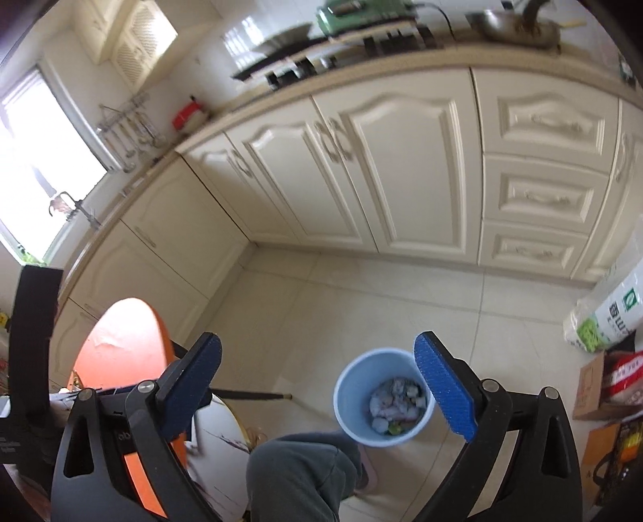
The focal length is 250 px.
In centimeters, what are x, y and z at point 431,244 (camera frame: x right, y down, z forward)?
(40.2, -6.8, 79.8)

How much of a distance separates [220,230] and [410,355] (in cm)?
108.5

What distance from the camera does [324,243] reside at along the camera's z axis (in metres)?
1.102

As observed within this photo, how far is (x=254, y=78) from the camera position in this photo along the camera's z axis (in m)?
0.651

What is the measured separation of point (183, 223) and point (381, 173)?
91.3cm

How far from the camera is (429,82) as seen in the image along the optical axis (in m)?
0.373

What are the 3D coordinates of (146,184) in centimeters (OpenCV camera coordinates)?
(-74.8, -35.2, 86.8)

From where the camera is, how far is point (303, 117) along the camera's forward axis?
1.955ft

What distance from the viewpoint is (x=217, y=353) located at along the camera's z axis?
0.101 meters

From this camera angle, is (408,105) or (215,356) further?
(408,105)

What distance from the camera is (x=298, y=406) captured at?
2.582 ft

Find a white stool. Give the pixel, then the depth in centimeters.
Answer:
(217, 453), 34.4 centimeters

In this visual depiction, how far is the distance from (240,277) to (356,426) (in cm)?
106.2

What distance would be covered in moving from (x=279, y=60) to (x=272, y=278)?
984mm

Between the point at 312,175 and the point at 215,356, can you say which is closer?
the point at 215,356

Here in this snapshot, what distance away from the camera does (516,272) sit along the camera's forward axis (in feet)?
2.275

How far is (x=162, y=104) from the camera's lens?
3.906 ft

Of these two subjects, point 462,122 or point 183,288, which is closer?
point 462,122
